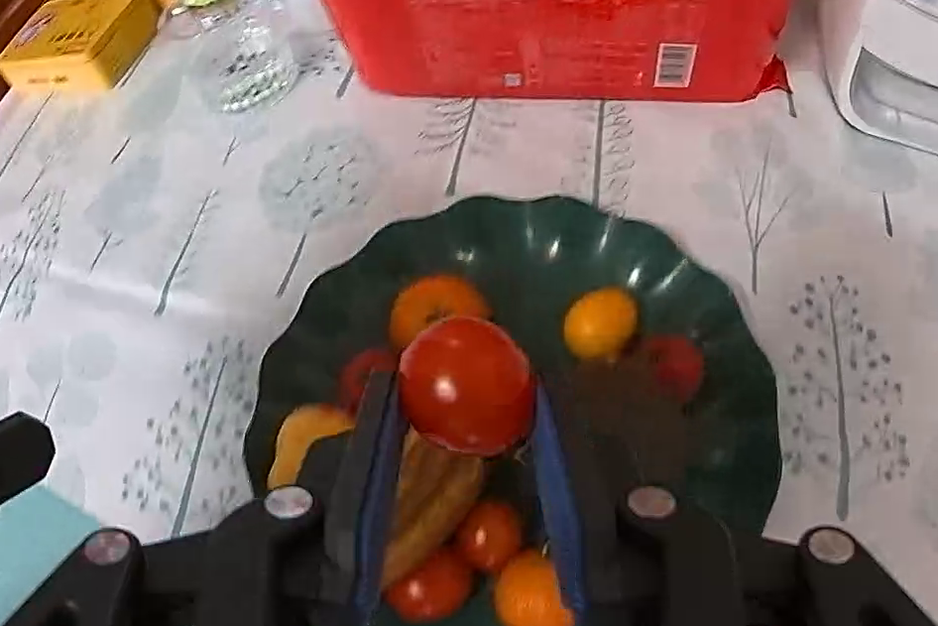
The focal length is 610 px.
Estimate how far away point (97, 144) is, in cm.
43.8
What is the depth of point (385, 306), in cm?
30.3
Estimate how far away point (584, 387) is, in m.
0.226
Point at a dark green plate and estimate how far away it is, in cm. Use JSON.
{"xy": [721, 339], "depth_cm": 26.1}
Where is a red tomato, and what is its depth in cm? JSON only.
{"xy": [468, 384], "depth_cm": 11.0}
